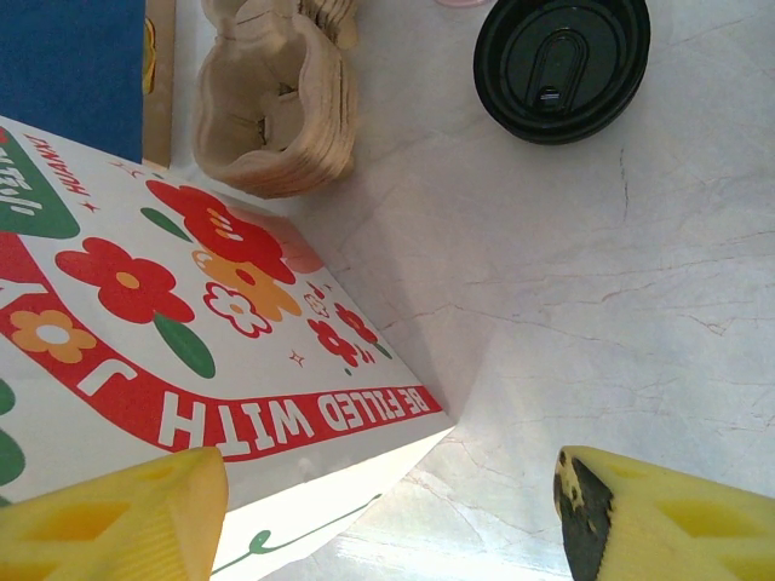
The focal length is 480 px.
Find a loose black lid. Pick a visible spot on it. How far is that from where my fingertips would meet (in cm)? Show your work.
Where the fingertips would meet: at (389, 471), depth ≈ 9.3 cm
Loose black lid: at (558, 59), depth ≈ 27.0 cm
Forward = object depth − fingertip depth = 27.0 − 9.3 = 17.7 cm
Right of the fingertips ≈ 10.0 cm
Down from the fingertips ≈ -16.8 cm
Straight-line distance = √(forward² + right² + down²) = √(17.7² + 10.0² + (-16.8)²) = 26.4 cm
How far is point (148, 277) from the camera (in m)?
0.17
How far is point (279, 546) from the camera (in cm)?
20.0
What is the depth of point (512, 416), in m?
0.28
